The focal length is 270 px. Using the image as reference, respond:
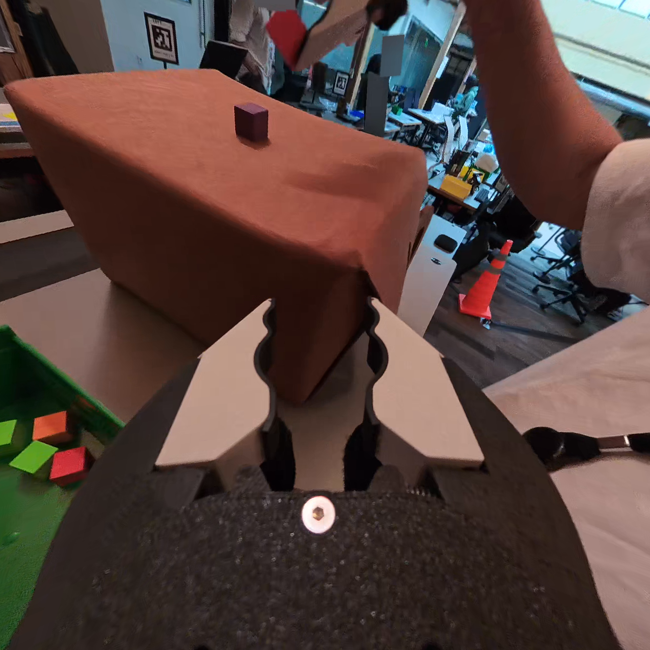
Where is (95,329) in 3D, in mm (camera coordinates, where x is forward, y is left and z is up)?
(409, 344, -6)

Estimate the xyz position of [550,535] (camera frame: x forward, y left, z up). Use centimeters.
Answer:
(5.1, -4.2, -3.9)

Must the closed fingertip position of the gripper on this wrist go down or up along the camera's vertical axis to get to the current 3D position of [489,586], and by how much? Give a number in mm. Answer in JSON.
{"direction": "down", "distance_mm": 54}

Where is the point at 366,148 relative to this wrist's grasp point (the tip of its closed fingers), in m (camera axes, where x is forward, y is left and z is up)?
(0.175, -0.049, 0.198)

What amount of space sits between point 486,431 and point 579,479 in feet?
0.643

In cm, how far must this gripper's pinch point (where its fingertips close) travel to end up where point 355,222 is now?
9.6

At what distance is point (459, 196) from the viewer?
277.3cm

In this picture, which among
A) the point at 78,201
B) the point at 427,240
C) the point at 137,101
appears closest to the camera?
the point at 137,101

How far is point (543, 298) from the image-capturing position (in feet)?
11.017

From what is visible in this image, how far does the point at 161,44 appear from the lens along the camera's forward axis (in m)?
2.628

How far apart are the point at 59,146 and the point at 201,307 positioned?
0.195m

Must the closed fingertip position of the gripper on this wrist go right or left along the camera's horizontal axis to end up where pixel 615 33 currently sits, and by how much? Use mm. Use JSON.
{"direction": "right", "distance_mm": 4100}

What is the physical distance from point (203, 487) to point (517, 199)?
13.038 feet

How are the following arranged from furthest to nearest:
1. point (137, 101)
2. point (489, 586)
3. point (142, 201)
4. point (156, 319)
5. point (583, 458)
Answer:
point (156, 319) → point (137, 101) → point (142, 201) → point (583, 458) → point (489, 586)

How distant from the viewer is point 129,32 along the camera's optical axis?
3538 mm

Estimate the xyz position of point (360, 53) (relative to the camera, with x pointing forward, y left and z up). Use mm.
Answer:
(4575, -593, 4552)

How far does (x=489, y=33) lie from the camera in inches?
9.87

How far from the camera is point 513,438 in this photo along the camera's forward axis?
6.7cm

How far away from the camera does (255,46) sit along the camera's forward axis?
238.7cm

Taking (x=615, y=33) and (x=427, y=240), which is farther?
(x=615, y=33)

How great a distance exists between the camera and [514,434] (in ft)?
0.224

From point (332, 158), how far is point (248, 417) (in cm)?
30.5

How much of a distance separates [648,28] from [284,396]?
6.877 meters

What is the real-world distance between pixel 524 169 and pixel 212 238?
0.329 metres

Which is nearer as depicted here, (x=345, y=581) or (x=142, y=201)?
(x=345, y=581)

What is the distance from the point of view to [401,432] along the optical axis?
0.225 feet

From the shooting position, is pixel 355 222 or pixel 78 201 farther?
pixel 78 201
